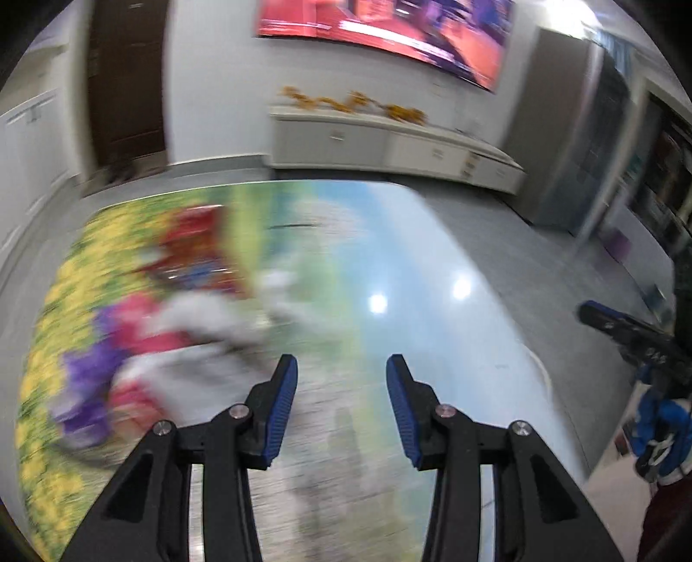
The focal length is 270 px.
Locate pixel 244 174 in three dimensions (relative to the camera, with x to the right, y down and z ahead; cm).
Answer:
(-57.0, -68.5, 136.6)

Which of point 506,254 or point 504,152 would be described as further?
point 504,152

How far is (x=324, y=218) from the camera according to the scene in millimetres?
342

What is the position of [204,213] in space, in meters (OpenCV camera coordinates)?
(-0.186, -0.105, 0.315)

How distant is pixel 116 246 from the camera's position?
0.828 feet

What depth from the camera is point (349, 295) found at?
26.1 centimetres

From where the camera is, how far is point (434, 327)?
251 mm

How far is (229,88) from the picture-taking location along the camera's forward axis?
101.5 cm

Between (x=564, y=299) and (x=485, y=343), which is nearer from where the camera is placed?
(x=485, y=343)

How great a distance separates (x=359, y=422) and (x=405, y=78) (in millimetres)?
1750

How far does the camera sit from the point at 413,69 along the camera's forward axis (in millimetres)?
1145

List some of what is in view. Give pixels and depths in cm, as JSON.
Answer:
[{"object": "table", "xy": [433, 259], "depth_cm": 32.3}]

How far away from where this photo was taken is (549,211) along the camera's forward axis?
5.116 ft

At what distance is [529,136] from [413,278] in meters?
2.128

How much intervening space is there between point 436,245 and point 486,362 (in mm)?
177

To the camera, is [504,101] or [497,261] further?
[504,101]

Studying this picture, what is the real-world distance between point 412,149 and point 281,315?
1440 millimetres

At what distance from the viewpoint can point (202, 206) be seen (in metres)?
0.326
